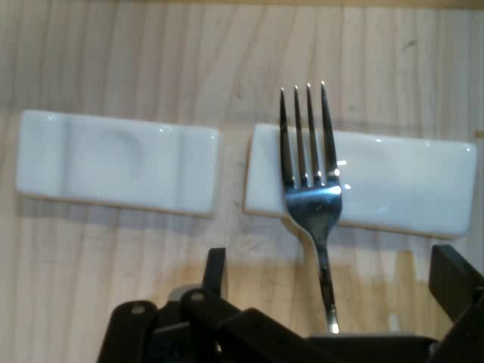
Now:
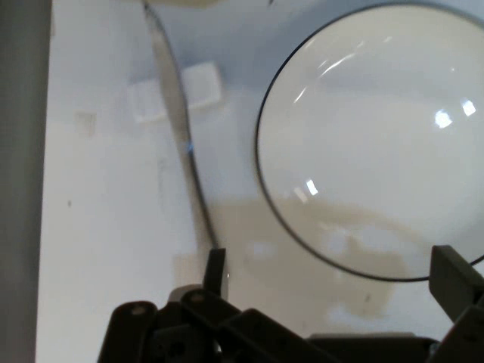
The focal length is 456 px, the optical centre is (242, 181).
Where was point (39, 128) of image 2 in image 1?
out of view
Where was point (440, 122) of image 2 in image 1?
out of view
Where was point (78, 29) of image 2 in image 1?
out of view
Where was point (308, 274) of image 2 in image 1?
out of view
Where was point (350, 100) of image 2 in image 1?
out of view
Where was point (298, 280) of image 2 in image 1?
out of view
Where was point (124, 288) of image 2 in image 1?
out of view
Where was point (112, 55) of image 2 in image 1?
out of view
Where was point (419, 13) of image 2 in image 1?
out of view
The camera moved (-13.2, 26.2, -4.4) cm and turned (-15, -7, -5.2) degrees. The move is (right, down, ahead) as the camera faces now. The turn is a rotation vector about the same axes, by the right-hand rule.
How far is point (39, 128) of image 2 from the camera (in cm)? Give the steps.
In image 1: out of view, so can't triangulate
Depth ≈ 46.3 cm
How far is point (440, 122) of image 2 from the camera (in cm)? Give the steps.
In image 1: out of view, so can't triangulate
Depth ≈ 32.3 cm
